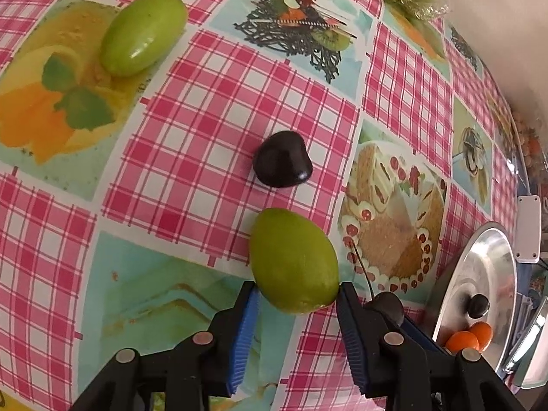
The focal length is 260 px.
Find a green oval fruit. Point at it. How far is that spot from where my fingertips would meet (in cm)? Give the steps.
Where the fingertips would meet: at (294, 287), depth ≈ 13.1 cm
Green oval fruit: at (293, 262), depth ≈ 10.9 cm
Forward = object depth - fingertip depth = 10.9 - 13.1 = -2.2 cm
Right of the fingertips ≈ 0.0 cm
Down from the fingertips ≈ -1.7 cm
Distance = √(forward² + right² + down²) = √((-2.2)² + 0.0² + (-1.7)²) = 2.8 cm
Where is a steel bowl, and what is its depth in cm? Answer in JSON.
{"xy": [484, 268], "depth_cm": 25.6}
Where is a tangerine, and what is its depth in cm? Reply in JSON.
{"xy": [460, 340], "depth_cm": 19.8}
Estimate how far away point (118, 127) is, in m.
0.105
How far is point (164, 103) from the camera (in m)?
0.116
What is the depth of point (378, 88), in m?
0.187
